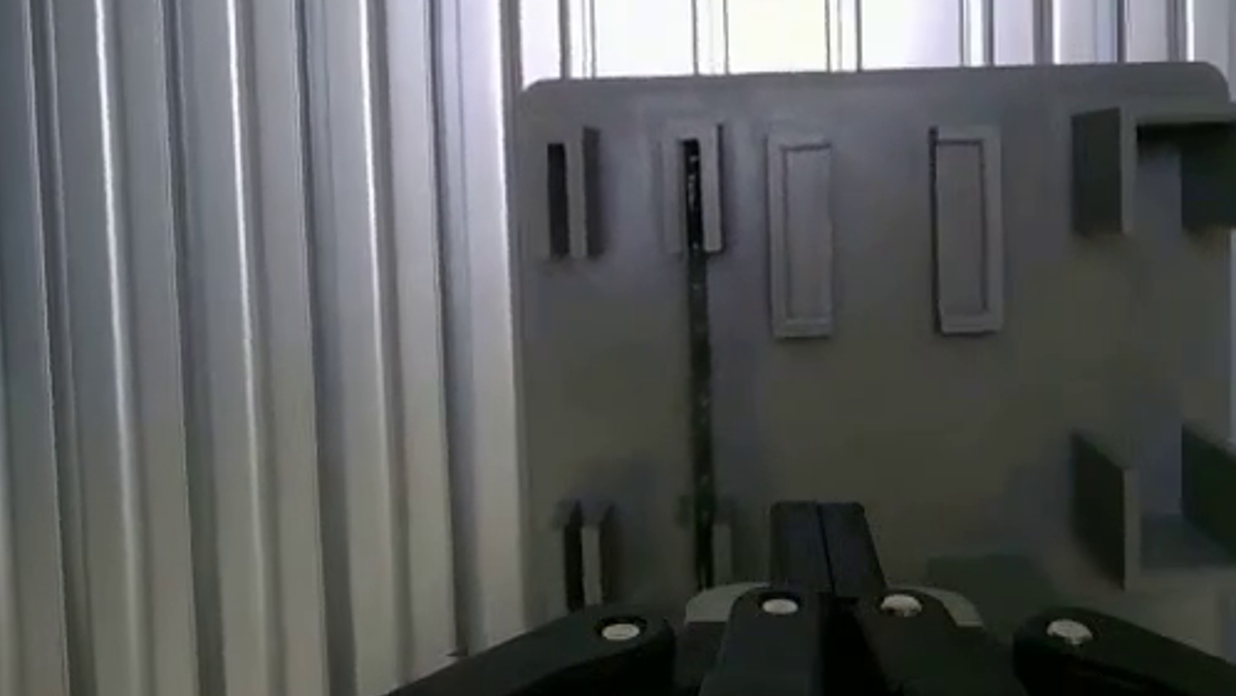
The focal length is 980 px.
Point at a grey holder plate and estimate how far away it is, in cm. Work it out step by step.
Position in the image: (969, 268)
Edge pixels: (527, 349), (1230, 331)
Size in pixels = √((1230 - 527)² + (349 - 331)²) = 703 px
Actual size ≈ 20.6 cm
Depth = focal length · actual size / size in pixels = 980 · 20.6 / 703 = 28.7 cm
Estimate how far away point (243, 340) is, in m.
0.291
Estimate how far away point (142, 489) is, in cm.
29.3
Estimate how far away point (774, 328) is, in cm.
27.7
